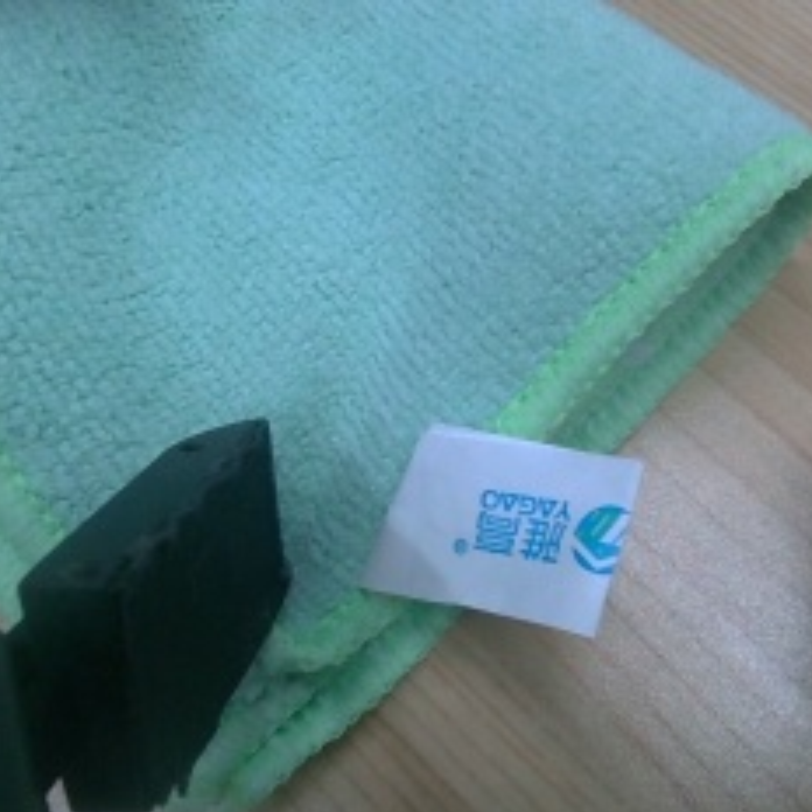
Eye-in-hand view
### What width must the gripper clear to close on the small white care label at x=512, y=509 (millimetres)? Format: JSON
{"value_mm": 29}

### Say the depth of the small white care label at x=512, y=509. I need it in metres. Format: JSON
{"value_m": 0.088}

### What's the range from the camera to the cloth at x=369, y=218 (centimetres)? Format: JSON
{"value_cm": 9.8}

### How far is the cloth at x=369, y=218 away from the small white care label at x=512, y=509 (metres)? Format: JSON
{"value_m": 0.042}

